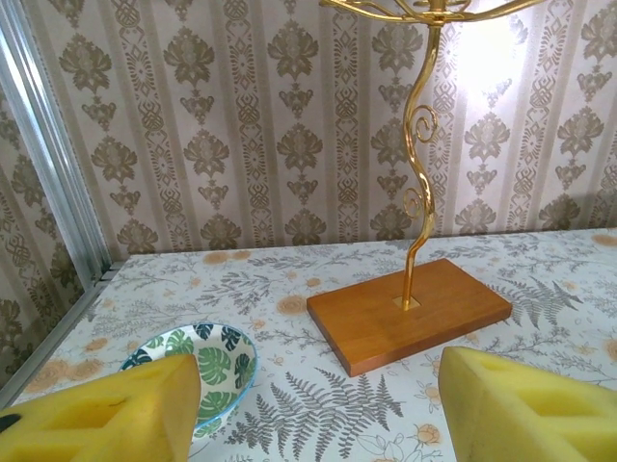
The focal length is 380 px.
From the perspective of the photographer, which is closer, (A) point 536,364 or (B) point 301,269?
(A) point 536,364

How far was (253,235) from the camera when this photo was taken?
0.64 metres

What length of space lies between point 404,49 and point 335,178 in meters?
0.20

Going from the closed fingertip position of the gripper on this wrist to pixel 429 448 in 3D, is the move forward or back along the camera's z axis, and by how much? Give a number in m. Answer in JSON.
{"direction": "forward", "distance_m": 0.213}

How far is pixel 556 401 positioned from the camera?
2.76 inches

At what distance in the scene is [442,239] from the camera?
0.62 meters

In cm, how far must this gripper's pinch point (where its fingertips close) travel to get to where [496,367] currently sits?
4.0

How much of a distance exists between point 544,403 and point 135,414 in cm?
7.6

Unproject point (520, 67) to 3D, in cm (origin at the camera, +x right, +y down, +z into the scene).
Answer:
(29.2, -23.0, 52.2)

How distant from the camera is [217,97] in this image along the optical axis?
534 mm

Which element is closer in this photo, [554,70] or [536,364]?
[536,364]

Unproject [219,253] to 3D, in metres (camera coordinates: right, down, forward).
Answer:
(-0.152, 0.036, 0.617)

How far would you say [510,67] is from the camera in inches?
20.54

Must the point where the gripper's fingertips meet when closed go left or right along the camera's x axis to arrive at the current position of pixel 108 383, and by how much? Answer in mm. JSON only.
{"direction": "left", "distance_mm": 43}

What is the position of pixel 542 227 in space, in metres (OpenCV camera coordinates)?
(0.393, -0.007, 0.635)

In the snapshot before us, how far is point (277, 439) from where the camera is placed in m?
0.32

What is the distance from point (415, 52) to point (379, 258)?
11.67 inches

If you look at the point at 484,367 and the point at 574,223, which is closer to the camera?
the point at 484,367

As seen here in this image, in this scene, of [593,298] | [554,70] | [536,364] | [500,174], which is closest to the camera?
[536,364]

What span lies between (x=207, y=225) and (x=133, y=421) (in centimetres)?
58.2

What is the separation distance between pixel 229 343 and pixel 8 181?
37.9 cm

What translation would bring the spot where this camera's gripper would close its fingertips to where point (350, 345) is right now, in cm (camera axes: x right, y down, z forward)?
(3.8, 8.4, 29.7)

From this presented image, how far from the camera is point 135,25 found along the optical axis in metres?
0.49

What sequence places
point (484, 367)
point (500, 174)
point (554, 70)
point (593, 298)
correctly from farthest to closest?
point (500, 174), point (554, 70), point (593, 298), point (484, 367)

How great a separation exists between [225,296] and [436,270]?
286mm

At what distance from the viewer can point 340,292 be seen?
474mm

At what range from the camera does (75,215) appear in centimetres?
58.8
